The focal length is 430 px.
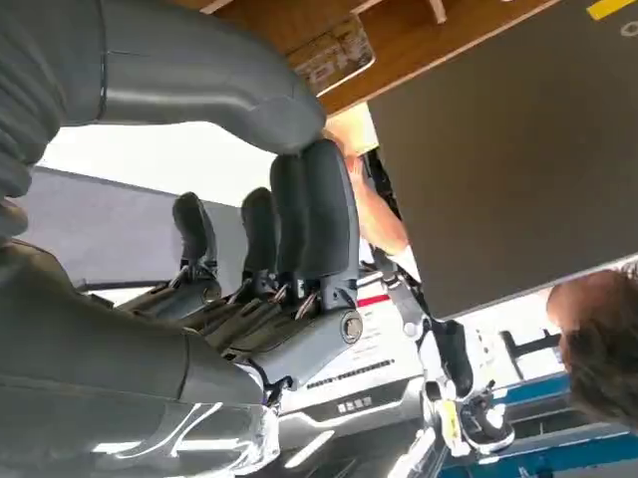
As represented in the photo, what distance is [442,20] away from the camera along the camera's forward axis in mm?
186

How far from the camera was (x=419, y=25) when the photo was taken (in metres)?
0.193

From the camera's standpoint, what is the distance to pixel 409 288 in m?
1.895

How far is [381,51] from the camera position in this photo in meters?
0.196
